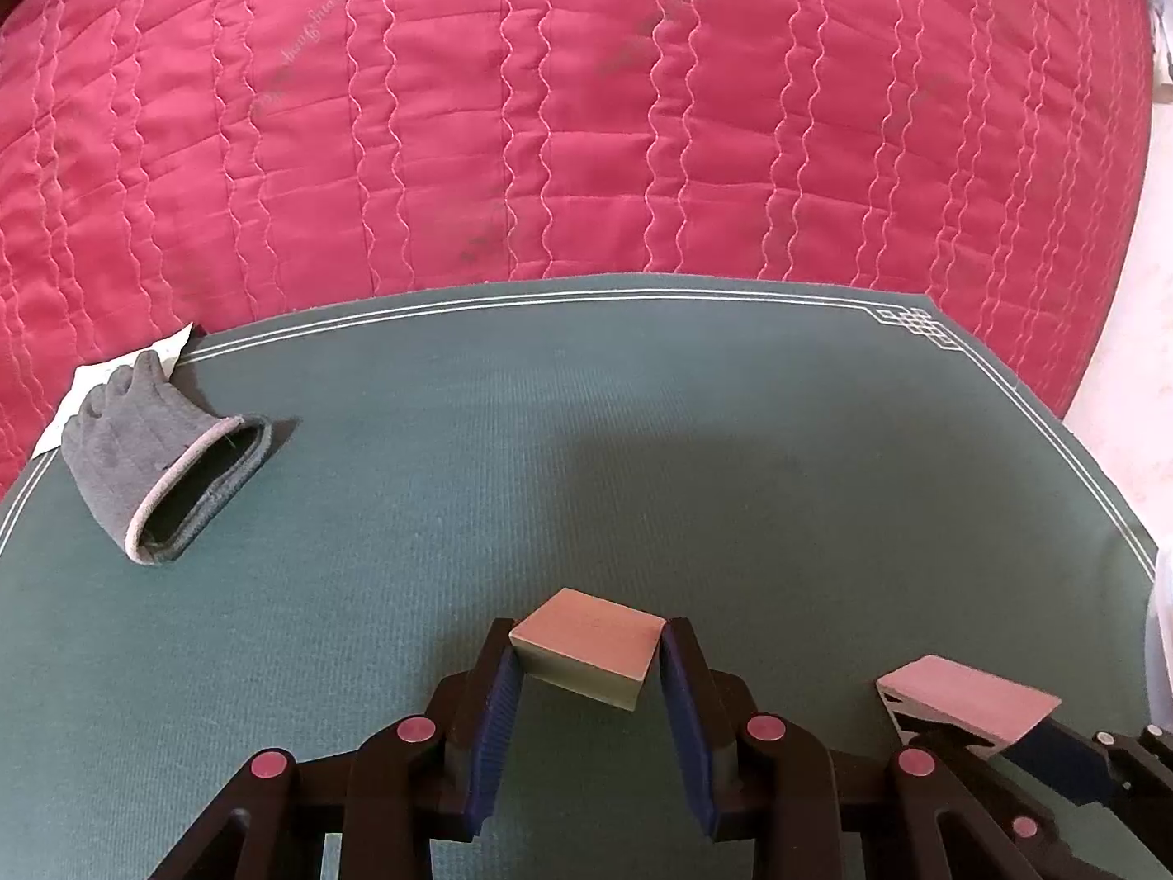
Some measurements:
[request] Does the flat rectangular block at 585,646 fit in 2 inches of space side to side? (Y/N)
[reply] Y
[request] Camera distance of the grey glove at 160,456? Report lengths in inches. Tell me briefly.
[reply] I'd estimate 6.8 inches.
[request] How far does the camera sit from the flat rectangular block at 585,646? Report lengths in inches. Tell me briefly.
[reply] It's roughly 4.1 inches from the lens.
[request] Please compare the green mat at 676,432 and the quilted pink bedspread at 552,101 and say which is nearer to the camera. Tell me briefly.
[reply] The green mat is the nearer one.
